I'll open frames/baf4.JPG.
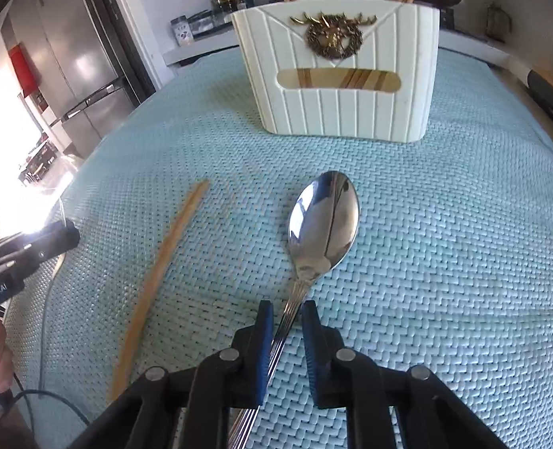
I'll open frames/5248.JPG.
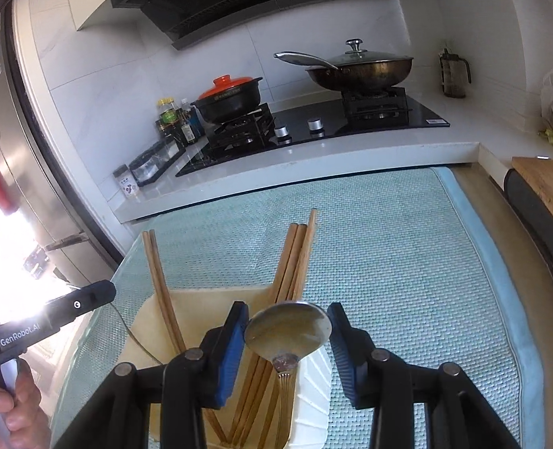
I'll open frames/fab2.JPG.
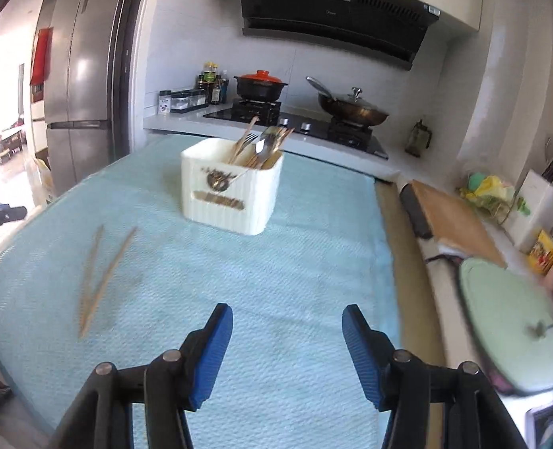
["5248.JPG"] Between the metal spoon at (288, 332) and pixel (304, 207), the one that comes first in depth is the metal spoon at (288, 332).
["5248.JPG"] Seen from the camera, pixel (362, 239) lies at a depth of 341 mm.
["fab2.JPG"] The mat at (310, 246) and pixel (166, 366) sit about 373 mm from each other.
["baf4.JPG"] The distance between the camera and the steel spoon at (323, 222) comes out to 135 mm.
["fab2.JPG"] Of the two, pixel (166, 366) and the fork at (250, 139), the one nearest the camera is pixel (166, 366).
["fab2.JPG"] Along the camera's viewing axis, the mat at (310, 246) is 425 mm out.
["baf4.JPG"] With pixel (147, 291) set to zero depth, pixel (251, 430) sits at -61 mm.
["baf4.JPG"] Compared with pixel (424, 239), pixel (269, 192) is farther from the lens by 46 mm.
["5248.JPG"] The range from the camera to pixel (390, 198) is 388 mm.
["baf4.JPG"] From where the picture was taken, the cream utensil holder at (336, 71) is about 151 mm away.
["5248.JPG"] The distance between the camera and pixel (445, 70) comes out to 594 mm.
